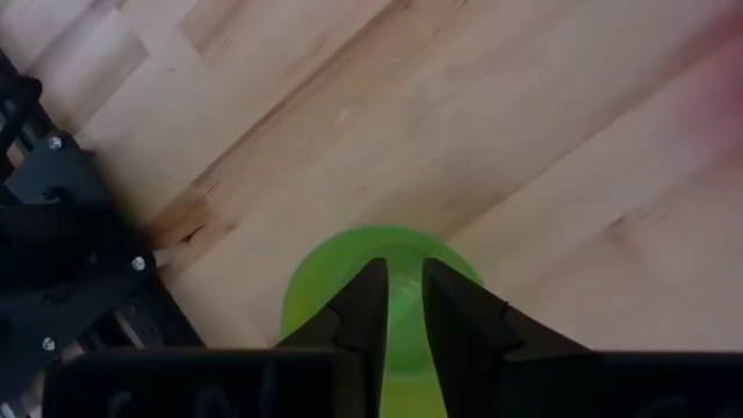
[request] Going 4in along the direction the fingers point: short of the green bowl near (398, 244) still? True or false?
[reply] True.
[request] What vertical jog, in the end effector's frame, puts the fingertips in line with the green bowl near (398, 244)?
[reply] Down 1.9in.
